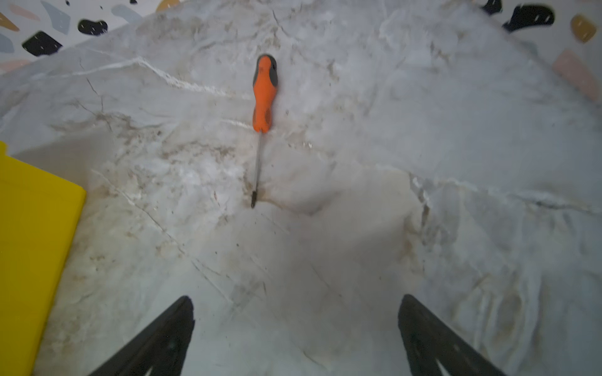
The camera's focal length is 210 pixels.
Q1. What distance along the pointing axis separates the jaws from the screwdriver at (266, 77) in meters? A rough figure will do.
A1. 0.18

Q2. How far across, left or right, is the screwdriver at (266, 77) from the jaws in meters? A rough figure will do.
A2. left 0.03

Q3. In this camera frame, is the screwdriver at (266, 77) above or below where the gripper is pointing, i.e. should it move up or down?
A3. up

